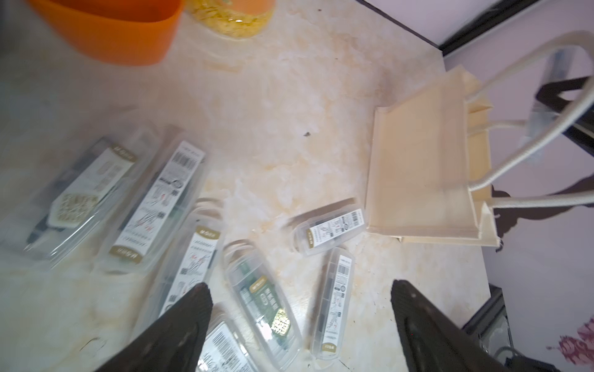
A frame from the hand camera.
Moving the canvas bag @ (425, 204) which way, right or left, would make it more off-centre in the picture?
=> Right.
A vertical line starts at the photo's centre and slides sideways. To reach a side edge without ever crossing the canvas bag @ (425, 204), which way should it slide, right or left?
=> Left.
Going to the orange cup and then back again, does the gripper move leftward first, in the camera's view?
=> Yes.
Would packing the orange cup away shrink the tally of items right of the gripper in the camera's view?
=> No.
